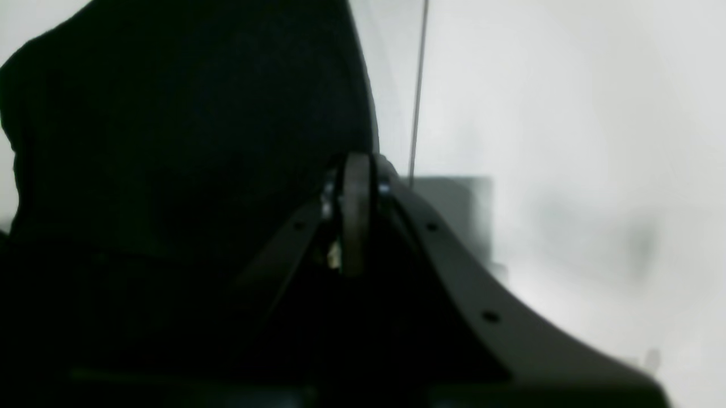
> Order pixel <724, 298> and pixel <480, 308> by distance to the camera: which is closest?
pixel <480, 308>
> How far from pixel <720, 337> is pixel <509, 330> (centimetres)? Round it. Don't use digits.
eighteen centimetres
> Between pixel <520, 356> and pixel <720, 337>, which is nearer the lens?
pixel <520, 356>
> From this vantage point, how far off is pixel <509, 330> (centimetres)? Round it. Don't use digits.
five centimetres
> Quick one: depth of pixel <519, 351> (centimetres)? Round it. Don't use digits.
five centimetres
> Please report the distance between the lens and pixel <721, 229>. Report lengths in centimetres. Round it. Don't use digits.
fourteen centimetres
